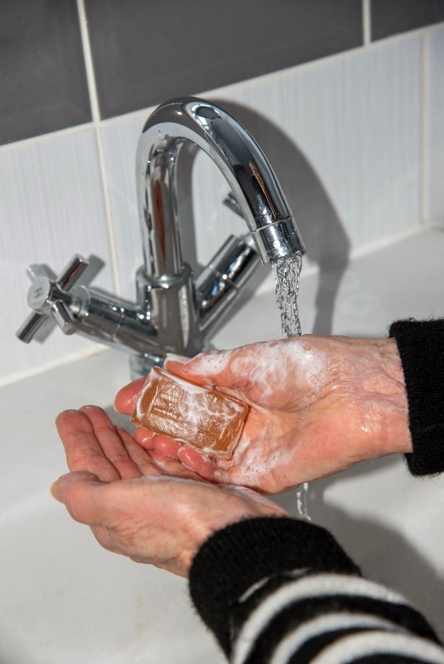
measured depth of the striped cuff at x=257, y=563: 26.2 inches
depth diff the chrome faucet at x=164, y=267 - the spot at pixel x=272, y=249: 4.8 inches
the water stream at x=291, y=327 z distance from camera: 32.6 inches
camera-to-spot at pixel x=415, y=338 distance: 31.0 inches
the spot at pixel x=336, y=125 depth from viewpoint: 39.2 inches
